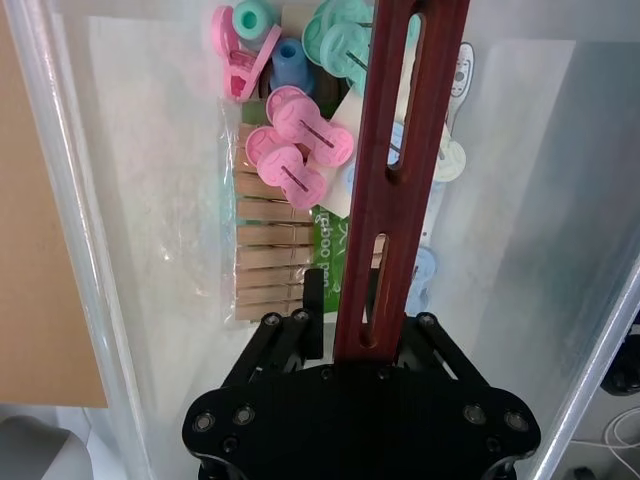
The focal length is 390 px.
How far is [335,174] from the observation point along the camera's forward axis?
0.23m

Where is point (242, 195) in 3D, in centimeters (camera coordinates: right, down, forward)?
(-4.5, -2.7, 23.4)

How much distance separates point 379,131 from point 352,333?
0.07 m

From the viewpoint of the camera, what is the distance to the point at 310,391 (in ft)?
0.38

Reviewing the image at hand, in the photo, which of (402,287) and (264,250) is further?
(264,250)

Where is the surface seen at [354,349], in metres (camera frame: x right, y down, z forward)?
(0.012, 0.037, 0.132)

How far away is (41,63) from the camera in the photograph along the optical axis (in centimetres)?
9.6

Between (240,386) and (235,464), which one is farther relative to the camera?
(240,386)

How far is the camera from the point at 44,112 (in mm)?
101

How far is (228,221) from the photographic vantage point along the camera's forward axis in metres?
0.24

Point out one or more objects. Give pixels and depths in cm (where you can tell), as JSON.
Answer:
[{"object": "basket floor", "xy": [151, 200]}, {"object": "bar", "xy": [385, 200], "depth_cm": 10.9}]

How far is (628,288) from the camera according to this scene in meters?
0.13

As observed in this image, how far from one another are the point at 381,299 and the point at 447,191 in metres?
0.16

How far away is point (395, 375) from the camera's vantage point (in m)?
0.12

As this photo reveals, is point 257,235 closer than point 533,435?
No

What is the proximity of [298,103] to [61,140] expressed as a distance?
117 millimetres

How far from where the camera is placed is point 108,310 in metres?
0.13

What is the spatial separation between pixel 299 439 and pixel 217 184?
0.17 meters
